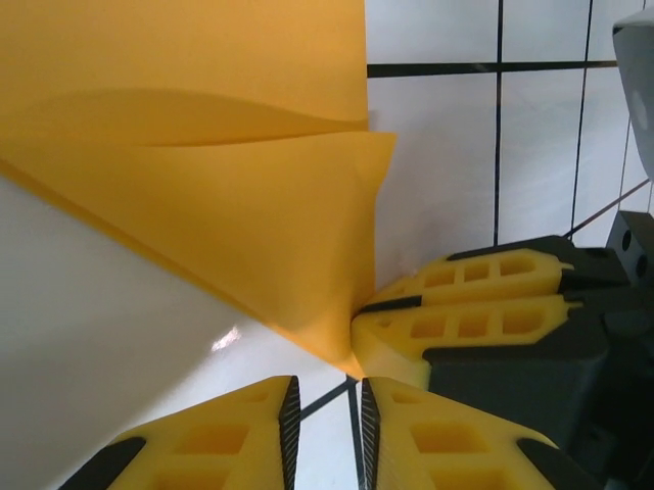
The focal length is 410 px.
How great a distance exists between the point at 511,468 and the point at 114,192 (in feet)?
0.273

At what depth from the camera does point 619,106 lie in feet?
0.919

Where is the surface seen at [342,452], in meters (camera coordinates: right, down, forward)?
(0.006, 0.074, 0.145)

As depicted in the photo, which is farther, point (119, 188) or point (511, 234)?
point (511, 234)

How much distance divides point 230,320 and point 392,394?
4.7 centimetres

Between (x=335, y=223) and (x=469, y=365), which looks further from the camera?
(x=335, y=223)

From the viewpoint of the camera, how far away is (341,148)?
0.116 meters

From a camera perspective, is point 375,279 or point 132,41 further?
point 375,279

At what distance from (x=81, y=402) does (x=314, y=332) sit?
0.203 feet

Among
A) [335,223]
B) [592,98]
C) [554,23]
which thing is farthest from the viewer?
[592,98]

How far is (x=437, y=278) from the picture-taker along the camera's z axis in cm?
13.6

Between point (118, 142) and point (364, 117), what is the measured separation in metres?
0.070

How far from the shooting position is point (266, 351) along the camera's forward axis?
0.377 feet

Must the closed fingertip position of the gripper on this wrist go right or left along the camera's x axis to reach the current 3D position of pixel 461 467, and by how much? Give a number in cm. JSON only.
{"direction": "right", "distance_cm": 1.8}

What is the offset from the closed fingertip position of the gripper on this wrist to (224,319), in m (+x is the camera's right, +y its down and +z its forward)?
(-0.027, -0.016, 0.010)

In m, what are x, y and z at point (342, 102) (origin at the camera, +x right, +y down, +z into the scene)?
(0.005, -0.042, 0.116)

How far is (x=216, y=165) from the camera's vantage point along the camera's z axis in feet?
0.302

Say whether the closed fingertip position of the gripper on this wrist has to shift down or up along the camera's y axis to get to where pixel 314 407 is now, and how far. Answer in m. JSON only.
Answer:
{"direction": "down", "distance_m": 0.018}

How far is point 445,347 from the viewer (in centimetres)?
10.2

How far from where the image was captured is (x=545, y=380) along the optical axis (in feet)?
0.293

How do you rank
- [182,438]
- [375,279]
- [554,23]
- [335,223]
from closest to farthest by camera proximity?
[182,438] → [335,223] → [375,279] → [554,23]

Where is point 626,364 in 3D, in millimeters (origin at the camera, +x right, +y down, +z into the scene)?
(68, 27, 91)

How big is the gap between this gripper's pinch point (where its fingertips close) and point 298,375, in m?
0.032

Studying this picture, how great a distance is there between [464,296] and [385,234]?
3.4cm

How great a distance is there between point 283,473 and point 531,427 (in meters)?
0.062

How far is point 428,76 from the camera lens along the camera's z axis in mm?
140

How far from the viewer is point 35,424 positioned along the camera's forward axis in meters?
0.080
